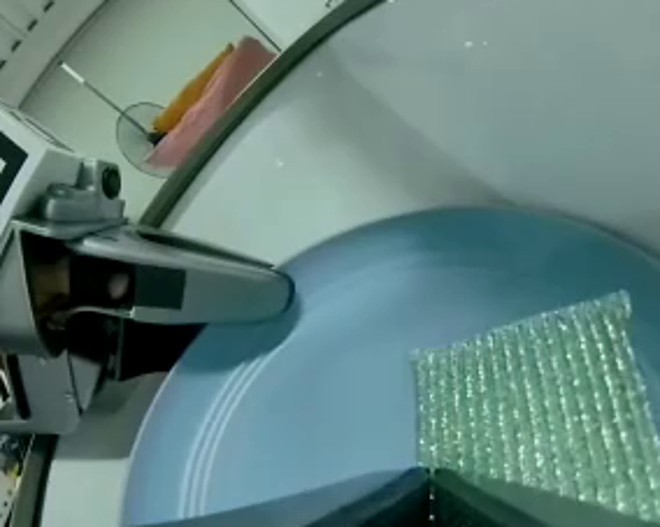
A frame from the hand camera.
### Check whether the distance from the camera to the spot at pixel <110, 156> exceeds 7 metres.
No

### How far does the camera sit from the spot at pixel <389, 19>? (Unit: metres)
0.165 metres

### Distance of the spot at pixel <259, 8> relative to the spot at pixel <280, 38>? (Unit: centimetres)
42.7 centimetres

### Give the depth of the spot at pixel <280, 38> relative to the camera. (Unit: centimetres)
397.5 centimetres

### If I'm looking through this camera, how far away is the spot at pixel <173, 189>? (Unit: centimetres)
26.6 centimetres

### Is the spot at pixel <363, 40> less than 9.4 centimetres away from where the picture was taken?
No

